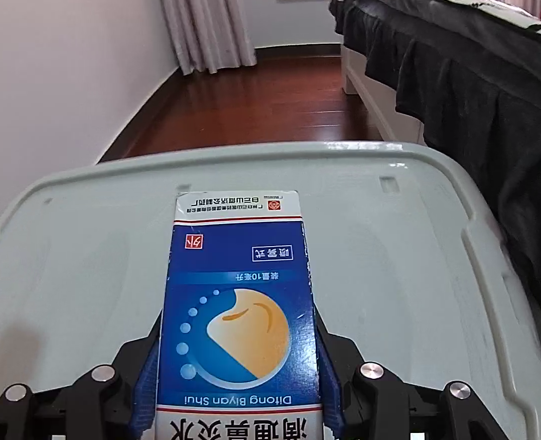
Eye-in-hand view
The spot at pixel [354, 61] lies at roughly 1090 millimeters from the camera.
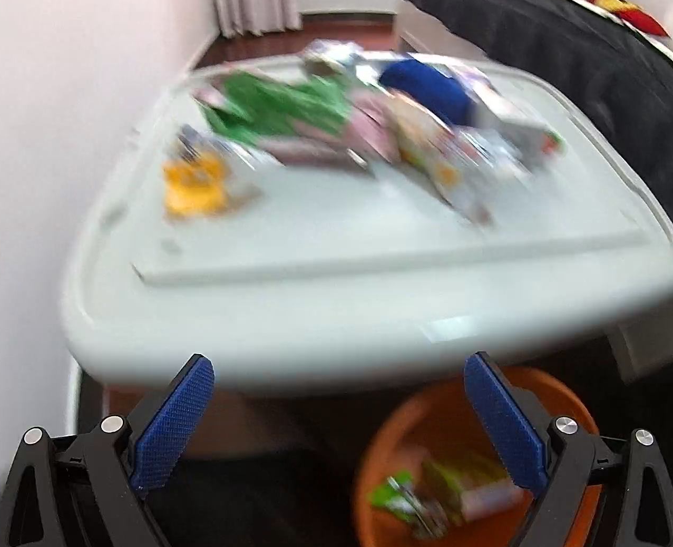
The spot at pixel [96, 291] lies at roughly 194 millimeters from the camera.
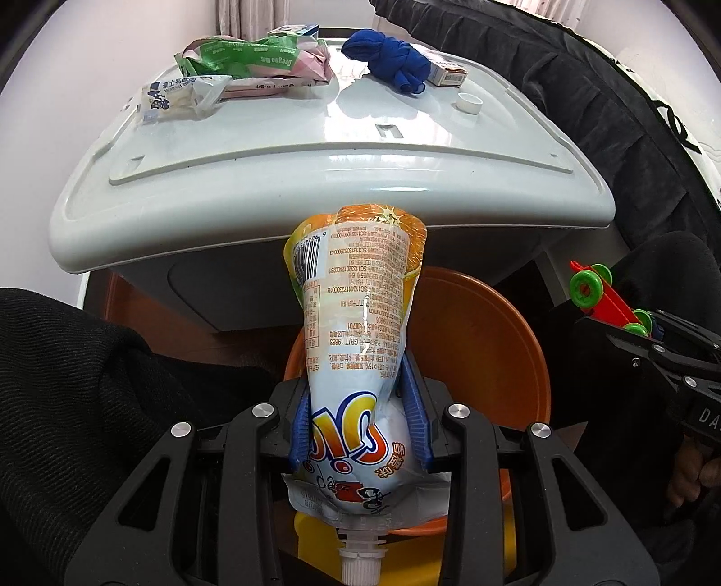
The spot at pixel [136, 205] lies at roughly 138 millimeters from the camera.
